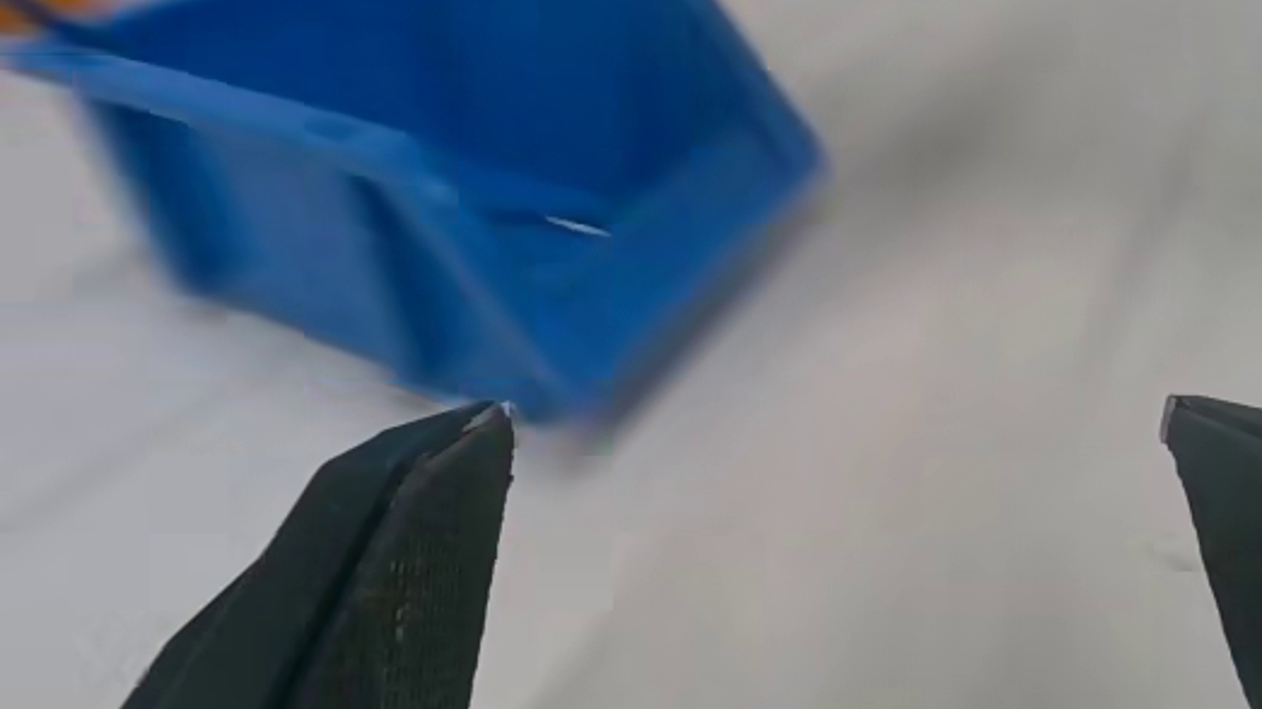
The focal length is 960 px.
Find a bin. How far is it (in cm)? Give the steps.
Position in the image: (358, 283)
Endpoints: (95, 121), (783, 219)
Span in pixels = sqrt((783 - 95)**2 + (219 - 121)**2) = 695 px
Actual span ~ 17.2 cm
Depth = focal length * actual span / span in pixels = 960 * 17.2 / 695 = 23.8 cm
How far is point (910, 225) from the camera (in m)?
0.304
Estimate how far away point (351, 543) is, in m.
0.068
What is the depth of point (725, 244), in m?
0.243
